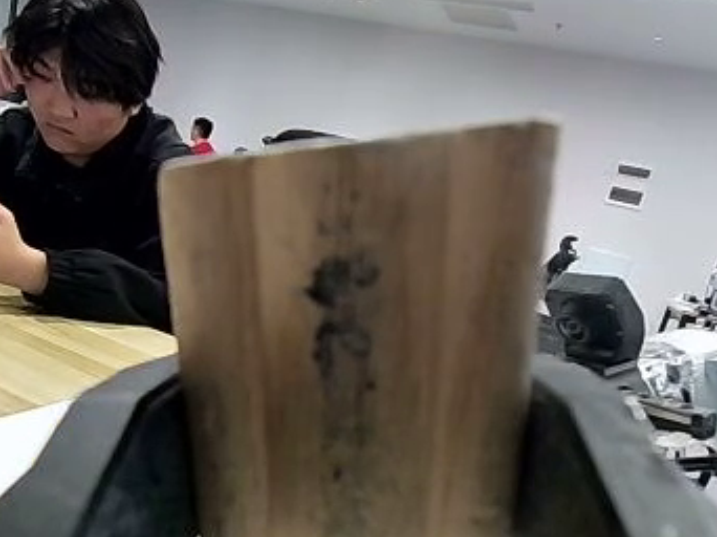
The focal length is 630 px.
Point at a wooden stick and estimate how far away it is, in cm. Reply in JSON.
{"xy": [351, 277], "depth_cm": 6.9}
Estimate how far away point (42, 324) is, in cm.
76.8
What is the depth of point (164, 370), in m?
0.083
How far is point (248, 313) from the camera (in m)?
0.072
